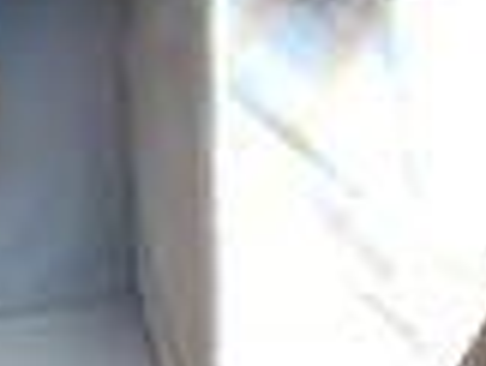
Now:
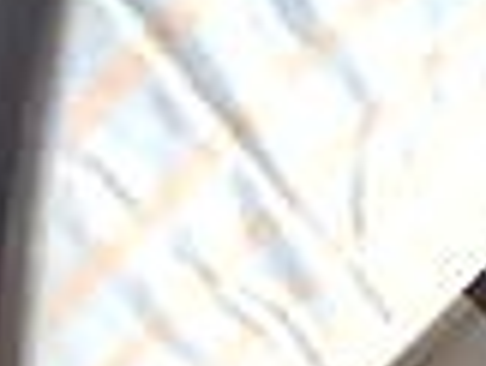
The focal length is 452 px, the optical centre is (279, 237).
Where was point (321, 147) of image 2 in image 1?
[368, 138]
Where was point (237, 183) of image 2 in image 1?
[306, 186]
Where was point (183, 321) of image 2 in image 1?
[288, 323]
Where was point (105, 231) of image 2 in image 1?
hidden
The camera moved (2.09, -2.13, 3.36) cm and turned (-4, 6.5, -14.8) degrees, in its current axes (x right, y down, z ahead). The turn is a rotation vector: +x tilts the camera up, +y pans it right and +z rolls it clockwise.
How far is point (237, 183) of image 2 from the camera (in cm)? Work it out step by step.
In image 1: (306, 186)
Lens distortion: small
Without the rotation = (306, 186) rotated by (4, -6.5, 14.8) degrees = (272, 156)
Disparity in x = 272 - 237 = 35 px
Pixels from centre = 272 - 279 = -7 px
Depth = (focal length · move right - pixels from centre · move ahead) / disparity = (452 · 2.09 - (-7) · 3.36) / 35 = (944.68 - (-23.52)) / 35 = 968.2 / 35 = 27.7 cm
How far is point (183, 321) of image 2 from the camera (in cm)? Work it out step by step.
In image 1: (288, 323)
Lens distortion: small
Without the rotation = (288, 323) rotated by (4, -6.5, 14.8) degrees = (219, 284)
Disparity in y = 284 - 321 = -37 px
Pixels from centre = 284 - 237 = 47 px
Depth = (focal length · move down - pixels from centre · move ahead) / disparity = (452 · (-2.13) - 47 · 3.36) / (-37) = (-962.76 - 157.92) / (-37) = -1120.68 / (-37) = 30.3 cm
